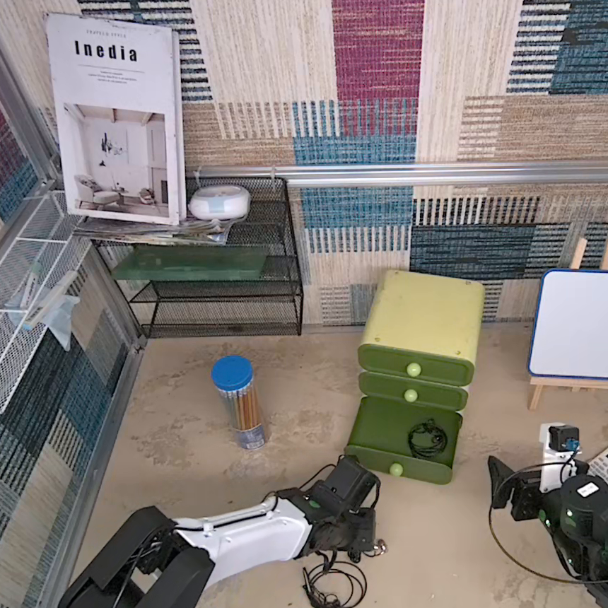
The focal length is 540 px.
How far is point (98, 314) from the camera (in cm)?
113.4
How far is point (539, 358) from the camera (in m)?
1.022
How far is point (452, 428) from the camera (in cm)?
103.0
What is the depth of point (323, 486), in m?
0.729
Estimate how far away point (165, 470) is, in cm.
101.3
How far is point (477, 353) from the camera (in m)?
0.919
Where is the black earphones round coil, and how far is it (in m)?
(425, 438), 1.033 m
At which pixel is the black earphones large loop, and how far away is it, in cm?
(411, 433), 103.5 cm
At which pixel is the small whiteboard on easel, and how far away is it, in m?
(594, 329), 0.996 m
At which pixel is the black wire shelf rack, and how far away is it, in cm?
(248, 284), 116.8 cm
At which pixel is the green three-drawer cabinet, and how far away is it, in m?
(417, 351), 0.895 m
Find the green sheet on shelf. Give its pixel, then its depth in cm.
(137, 265), 102.2 cm
